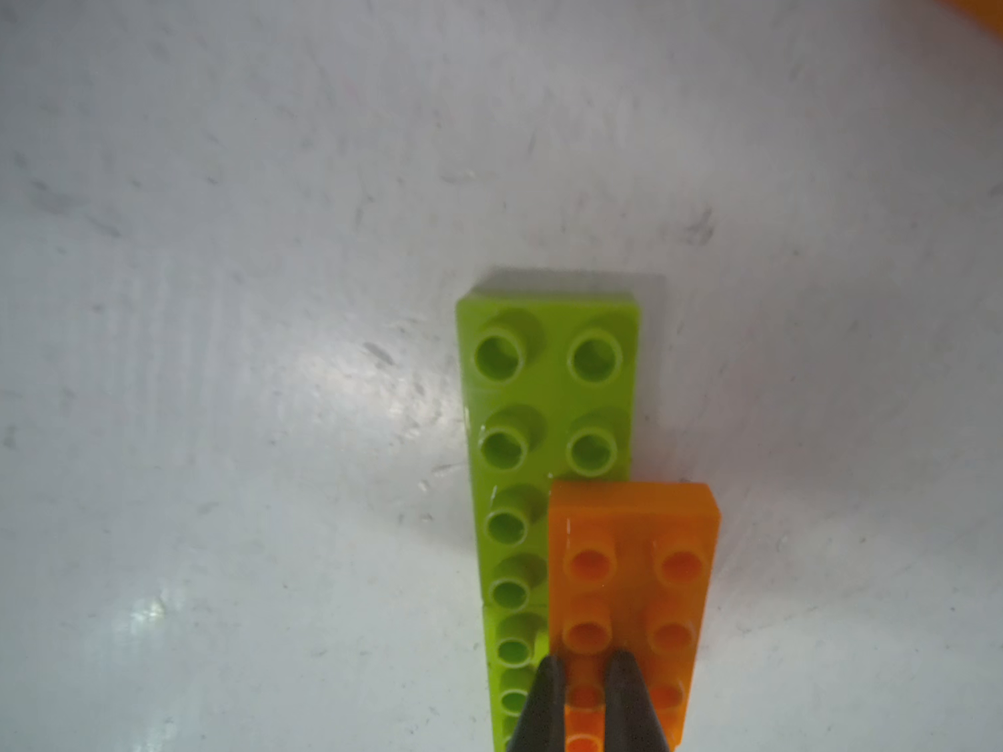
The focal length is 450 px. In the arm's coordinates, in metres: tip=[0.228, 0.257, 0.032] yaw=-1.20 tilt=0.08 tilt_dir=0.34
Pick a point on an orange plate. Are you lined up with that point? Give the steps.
Orange plate: at (632, 573)
Spot straight below the gripper: (559, 595)
Offset right in the image ≈ 0.013 m
Offset up in the image ≈ 0.024 m
Image right, in the arm's axes = (cos(yaw), sin(yaw)) = (cos(-1.20), sin(-1.20)) = (0.362, -0.932)
Image up, in the arm's axes = (-sin(yaw), cos(yaw)) = (0.932, 0.362)
Move = offset right * image right + offset up * image up = 0.013 * (0.362, -0.932) + 0.024 * (0.932, 0.362) = (0.027, -0.003) m
Target = tip + move = (0.228, 0.257) + (0.027, -0.003) = (0.255, 0.254) m
Distance to move = sqrt(0.027^2 + (-0.003)^2) = 0.027 m
Lined up (within 0.02 m)? 0.027 >= 0.02, so no
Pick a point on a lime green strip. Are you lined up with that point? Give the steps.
Lime green strip: at (548, 388)
Spot straight below the gripper: (559, 595)
Offset right in the image ≈ -0.003 m
Offset up in the image ≈ 0.056 m
Image right, in the arm's axes = (cos(yaw), sin(yaw)) = (cos(-1.20), sin(-1.20)) = (0.362, -0.932)
Image up, in the arm's axes = (-sin(yaw), cos(yaw)) = (0.932, 0.362)
Move = offset right * image right + offset up * image up = -0.003 * (0.362, -0.932) + 0.056 * (0.932, 0.362) = (0.051, 0.023) m
Target = tip + move = (0.228, 0.257) + (0.051, 0.023) = (0.279, 0.280) m
Distance to move = sqrt(0.051^2 + 0.023^2) = 0.056 m
Lined up (within 0.02 m)? 0.056 >= 0.02, so no
